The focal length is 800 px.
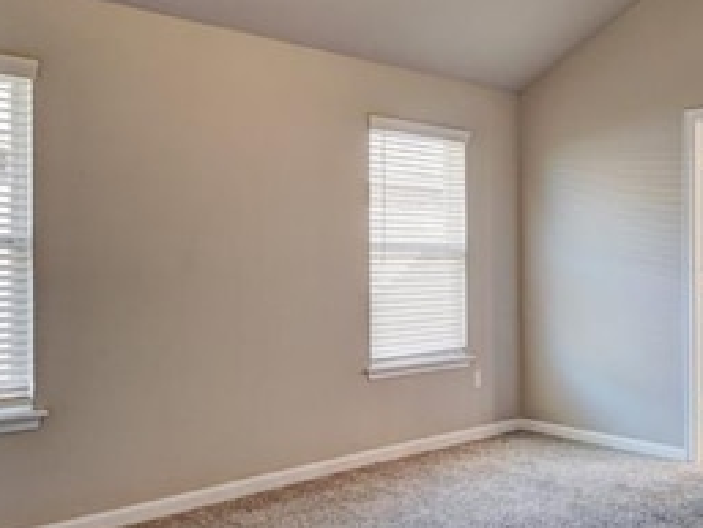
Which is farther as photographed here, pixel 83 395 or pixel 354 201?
pixel 354 201

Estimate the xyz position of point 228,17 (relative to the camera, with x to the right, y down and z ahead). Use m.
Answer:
(-0.64, -1.26, 4.07)

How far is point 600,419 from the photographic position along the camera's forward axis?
5.52 m

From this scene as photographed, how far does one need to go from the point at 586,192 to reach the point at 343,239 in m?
1.85

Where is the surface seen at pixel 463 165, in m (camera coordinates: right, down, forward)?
(0.74, -0.67, 5.53)

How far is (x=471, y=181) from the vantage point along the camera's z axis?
18.3 feet

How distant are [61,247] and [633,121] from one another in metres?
3.69

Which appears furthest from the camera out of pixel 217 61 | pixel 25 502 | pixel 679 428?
pixel 679 428

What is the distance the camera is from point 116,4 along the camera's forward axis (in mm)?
3698

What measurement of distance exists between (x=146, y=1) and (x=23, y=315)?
5.21 ft

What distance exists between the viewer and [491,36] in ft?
16.8

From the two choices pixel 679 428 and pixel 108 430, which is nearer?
pixel 108 430

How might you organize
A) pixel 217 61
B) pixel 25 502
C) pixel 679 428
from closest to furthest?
pixel 25 502 → pixel 217 61 → pixel 679 428

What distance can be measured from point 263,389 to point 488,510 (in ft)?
4.31

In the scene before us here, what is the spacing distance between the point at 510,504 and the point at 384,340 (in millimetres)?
1292

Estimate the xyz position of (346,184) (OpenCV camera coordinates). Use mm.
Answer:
(-48, -469, 4767)

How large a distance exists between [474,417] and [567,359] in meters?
0.76

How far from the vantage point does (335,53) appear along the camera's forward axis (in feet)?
15.4

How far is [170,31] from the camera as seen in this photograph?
3918 millimetres

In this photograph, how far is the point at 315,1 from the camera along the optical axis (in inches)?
166

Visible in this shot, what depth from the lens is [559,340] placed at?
18.8ft

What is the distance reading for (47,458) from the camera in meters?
3.46

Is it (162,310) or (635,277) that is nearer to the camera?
(162,310)
